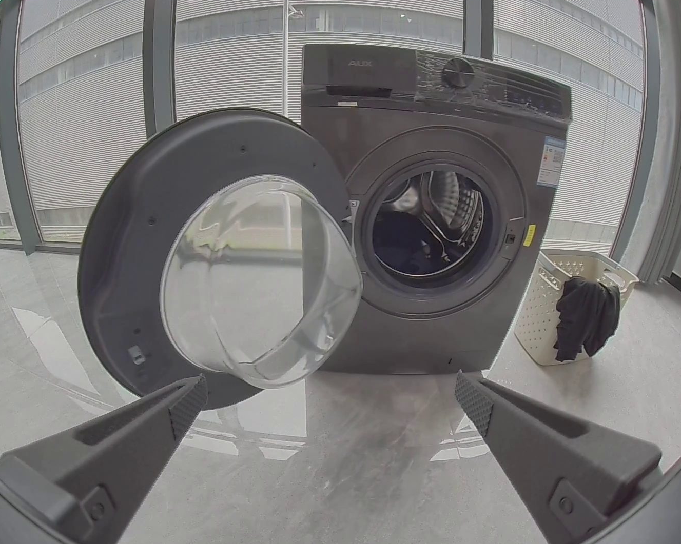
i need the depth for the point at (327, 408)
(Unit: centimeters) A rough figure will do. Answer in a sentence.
It's 70 centimetres away.

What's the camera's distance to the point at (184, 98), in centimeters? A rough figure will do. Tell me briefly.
Depth: 102 centimetres.

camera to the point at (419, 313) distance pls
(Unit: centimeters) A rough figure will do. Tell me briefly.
68 centimetres from the camera.

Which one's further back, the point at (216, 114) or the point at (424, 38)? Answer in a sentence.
The point at (424, 38) is further.

